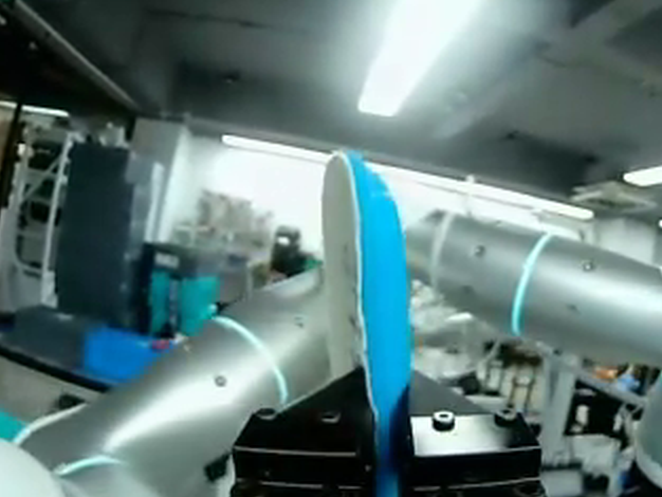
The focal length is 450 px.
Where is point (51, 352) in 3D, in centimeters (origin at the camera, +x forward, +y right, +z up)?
(130.6, -97.5, -37.1)

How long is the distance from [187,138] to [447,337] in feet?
14.361

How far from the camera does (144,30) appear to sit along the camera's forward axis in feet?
12.404

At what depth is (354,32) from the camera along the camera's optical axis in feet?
10.578

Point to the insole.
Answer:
[366,307]

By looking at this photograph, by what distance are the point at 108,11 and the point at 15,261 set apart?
251.8 cm

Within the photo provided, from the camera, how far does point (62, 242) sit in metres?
1.662

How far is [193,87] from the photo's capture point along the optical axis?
15.607 feet

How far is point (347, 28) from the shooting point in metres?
3.175

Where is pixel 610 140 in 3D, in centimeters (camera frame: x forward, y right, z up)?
(359.5, 265.8, 100.8)

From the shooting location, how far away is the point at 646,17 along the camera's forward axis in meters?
2.011

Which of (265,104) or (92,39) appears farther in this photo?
(265,104)

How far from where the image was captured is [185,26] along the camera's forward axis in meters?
3.638

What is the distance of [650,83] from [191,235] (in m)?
4.560

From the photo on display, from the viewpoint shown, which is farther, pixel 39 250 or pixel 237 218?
pixel 237 218

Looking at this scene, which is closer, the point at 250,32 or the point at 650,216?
the point at 250,32

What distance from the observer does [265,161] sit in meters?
4.934

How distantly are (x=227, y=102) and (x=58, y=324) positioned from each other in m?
3.821
